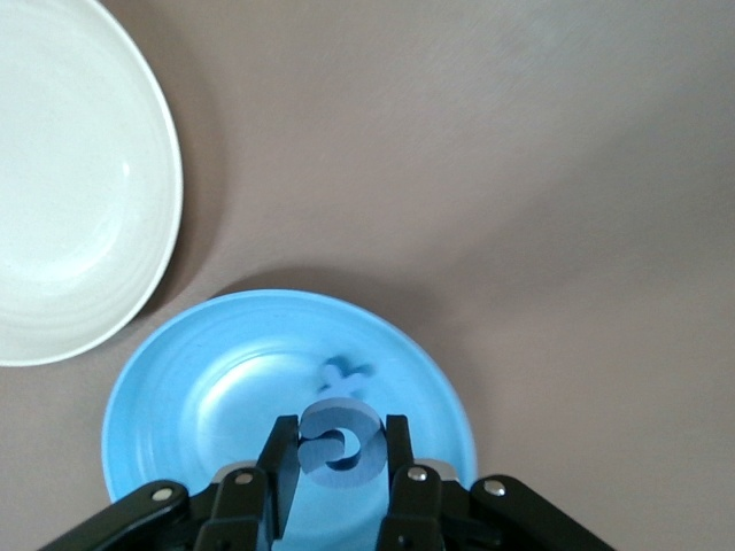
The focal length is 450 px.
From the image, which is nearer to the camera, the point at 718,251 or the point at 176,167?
the point at 176,167

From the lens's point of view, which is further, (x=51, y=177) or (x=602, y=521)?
(x=602, y=521)

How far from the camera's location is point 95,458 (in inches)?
10.73

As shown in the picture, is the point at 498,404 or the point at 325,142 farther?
the point at 498,404

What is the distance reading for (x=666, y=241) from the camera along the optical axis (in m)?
0.23

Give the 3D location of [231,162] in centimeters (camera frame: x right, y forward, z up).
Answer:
(-7.3, 23.3, 6.1)

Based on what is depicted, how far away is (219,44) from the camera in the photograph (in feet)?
0.73

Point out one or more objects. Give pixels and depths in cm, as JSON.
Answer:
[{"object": "blue letter", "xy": [341, 458], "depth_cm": 15.6}, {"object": "blue plate", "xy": [173, 380], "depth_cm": 24.7}, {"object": "cream plate", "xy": [69, 172], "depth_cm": 23.6}]

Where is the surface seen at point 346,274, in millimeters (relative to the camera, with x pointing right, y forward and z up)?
(-13, 241, 1)

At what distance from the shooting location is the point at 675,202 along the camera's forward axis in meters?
0.22

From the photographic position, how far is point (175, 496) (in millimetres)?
107

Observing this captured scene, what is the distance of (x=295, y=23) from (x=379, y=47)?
4.3 cm

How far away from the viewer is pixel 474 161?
0.741 ft

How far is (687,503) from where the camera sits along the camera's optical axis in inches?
10.03

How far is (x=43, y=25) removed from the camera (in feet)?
0.72

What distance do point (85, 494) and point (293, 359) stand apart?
0.17m

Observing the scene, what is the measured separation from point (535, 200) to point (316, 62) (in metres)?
0.13

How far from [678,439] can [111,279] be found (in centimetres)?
32.7
